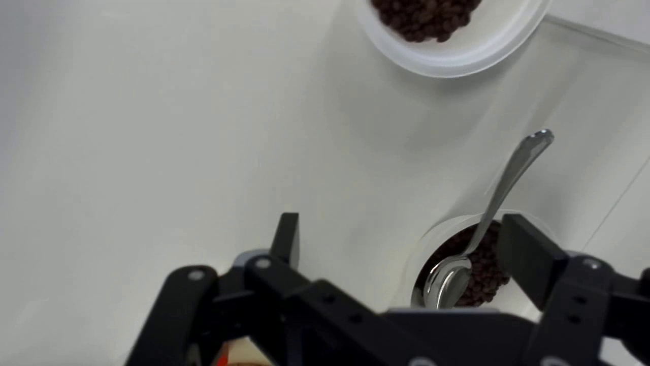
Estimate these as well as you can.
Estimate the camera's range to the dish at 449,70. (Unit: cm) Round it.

25 centimeters

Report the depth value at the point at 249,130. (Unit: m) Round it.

0.29 meters

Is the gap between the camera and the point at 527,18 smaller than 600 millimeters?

yes

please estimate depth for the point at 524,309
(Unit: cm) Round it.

42 centimeters

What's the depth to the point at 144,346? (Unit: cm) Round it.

8 centimeters

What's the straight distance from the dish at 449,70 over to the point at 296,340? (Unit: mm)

214 millimeters

